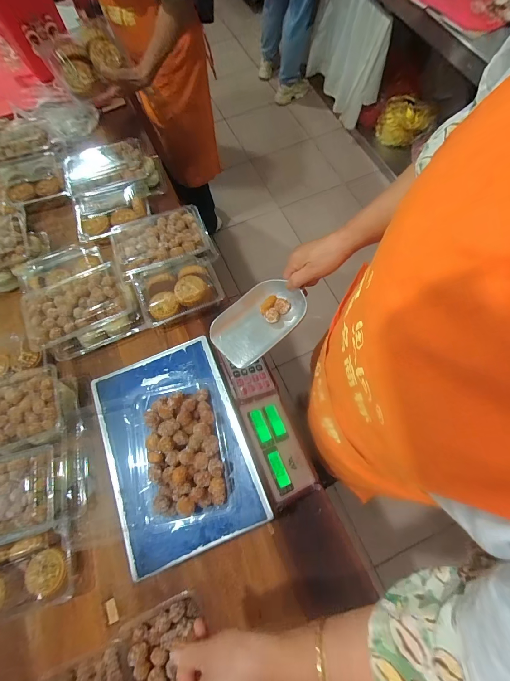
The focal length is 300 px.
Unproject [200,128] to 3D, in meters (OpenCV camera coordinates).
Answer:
(-0.184, -0.720, 1.028)

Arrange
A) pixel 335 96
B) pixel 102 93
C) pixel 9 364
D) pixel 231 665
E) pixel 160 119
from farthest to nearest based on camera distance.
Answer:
pixel 335 96
pixel 160 119
pixel 102 93
pixel 9 364
pixel 231 665

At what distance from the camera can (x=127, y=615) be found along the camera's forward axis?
51.3cm

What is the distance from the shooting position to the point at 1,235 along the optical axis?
678 millimetres

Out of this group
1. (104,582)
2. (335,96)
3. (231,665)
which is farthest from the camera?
(335,96)

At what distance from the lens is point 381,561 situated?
40.22 inches

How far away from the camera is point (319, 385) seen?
48.2cm

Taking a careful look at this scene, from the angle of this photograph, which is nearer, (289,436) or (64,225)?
(289,436)

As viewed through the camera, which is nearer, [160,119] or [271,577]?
[271,577]

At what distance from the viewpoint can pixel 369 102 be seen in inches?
58.27

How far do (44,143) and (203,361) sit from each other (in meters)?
0.750

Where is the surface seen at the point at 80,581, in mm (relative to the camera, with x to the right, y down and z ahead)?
(-304, 420, 528)

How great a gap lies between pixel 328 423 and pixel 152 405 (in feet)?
0.980

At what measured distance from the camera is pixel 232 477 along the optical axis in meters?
0.491

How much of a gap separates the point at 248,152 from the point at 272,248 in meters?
0.582

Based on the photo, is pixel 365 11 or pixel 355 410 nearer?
pixel 355 410

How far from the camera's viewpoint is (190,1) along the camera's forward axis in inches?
25.72

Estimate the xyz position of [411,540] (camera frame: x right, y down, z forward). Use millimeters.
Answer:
(526, 670, 1014)

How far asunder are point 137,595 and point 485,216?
0.708 metres

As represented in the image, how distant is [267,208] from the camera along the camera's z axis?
5.289ft

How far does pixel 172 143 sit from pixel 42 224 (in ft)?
1.670

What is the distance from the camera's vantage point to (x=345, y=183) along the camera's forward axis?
5.350ft

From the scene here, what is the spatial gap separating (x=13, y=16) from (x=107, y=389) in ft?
3.240
